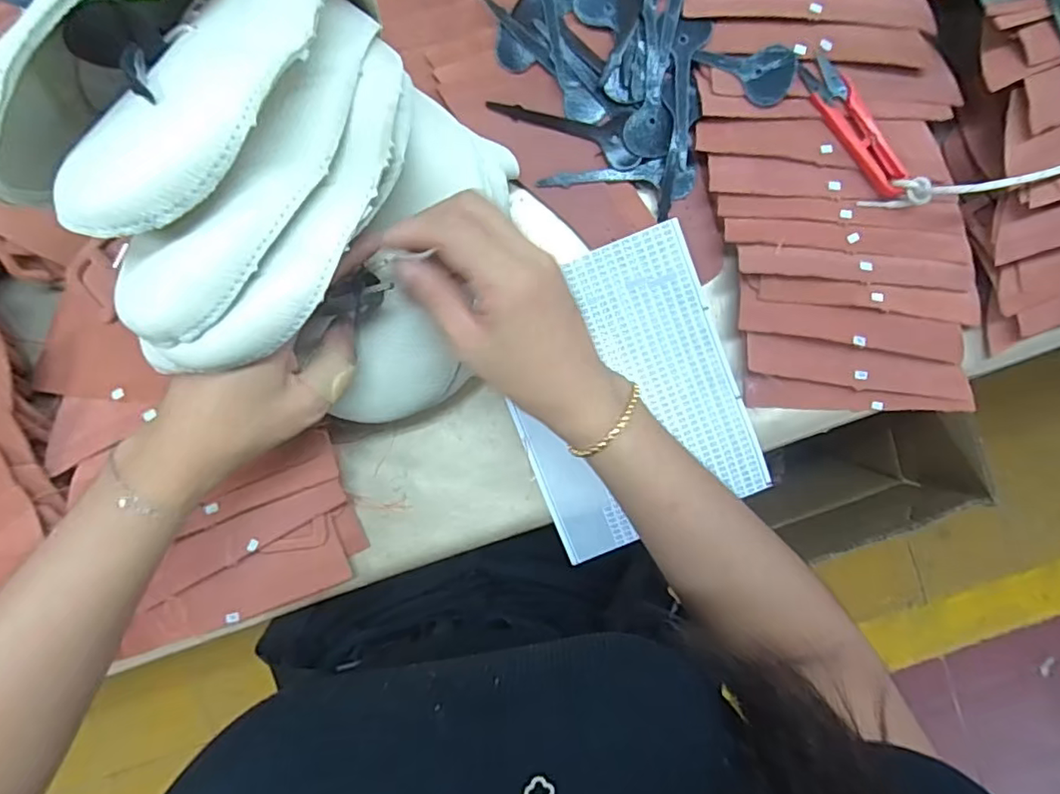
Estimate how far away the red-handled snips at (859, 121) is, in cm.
37.8
